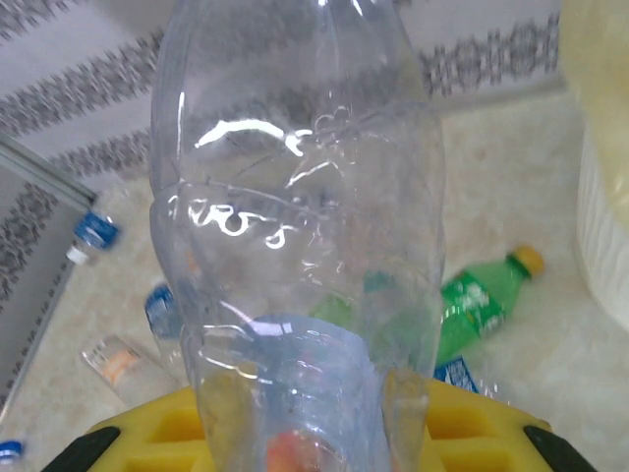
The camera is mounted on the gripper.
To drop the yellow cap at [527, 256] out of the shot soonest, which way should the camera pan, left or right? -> Left.
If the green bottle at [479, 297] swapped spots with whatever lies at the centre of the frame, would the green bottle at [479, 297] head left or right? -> Left.
